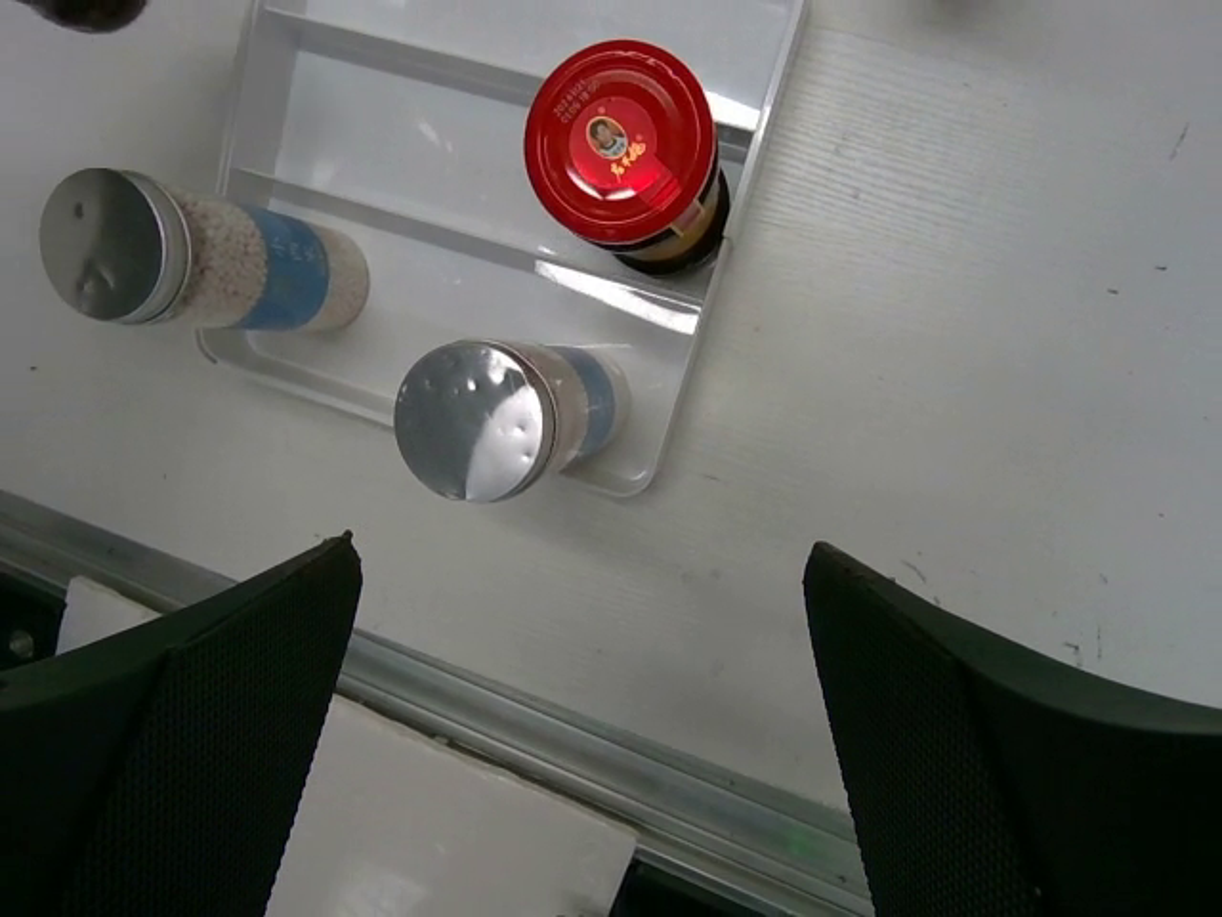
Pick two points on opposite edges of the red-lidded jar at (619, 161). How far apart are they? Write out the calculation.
Actual size: about 6.5 cm
Edges: (531, 180), (716, 141)
Apparent size = sqrt((716 - 531)^2 + (180 - 141)^2) = 189 px
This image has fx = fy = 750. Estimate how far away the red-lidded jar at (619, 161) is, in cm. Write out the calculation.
Depth = focal length * actual size / apparent size = 750 * 6.5 / 189 = 25.8 cm
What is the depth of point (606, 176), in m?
0.25
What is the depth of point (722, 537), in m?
0.40
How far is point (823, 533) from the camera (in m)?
0.39
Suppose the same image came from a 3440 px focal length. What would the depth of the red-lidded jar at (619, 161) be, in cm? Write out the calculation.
Depth = focal length * actual size / apparent size = 3440 * 6.5 / 189 = 118.3 cm
